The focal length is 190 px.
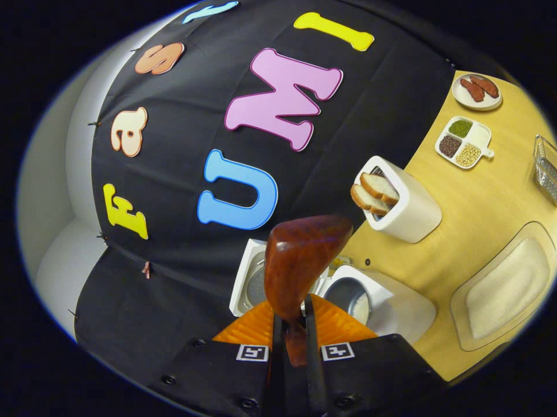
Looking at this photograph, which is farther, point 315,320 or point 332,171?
point 332,171

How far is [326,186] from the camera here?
2.092 feet

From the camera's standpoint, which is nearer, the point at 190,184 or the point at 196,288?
the point at 190,184

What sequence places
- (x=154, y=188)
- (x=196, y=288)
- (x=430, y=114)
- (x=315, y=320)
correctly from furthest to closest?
1. (x=196, y=288)
2. (x=154, y=188)
3. (x=430, y=114)
4. (x=315, y=320)

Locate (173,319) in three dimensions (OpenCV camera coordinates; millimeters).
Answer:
(-717, 822, 873)

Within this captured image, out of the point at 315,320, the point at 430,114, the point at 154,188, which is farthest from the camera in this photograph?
the point at 154,188

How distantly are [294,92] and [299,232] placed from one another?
57.1 cm

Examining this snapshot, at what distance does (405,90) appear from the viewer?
0.402 m

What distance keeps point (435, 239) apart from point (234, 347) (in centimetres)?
48.5

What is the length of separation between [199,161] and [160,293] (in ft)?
2.932

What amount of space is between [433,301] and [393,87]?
0.735m

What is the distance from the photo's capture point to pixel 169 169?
623mm

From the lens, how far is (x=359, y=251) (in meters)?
0.622

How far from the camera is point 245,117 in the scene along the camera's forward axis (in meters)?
0.520

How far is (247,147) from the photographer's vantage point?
579 millimetres

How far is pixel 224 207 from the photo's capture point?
27.30 inches

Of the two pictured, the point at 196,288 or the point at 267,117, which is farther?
the point at 196,288

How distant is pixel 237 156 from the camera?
0.593 metres

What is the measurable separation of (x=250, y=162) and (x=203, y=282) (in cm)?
68.4

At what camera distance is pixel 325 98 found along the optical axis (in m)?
0.471

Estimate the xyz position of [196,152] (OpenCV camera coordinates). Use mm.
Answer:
(-293, -227, 588)

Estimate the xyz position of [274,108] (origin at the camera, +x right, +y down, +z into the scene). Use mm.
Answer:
(-19, -352, 502)

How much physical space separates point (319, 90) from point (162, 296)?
135.3 centimetres
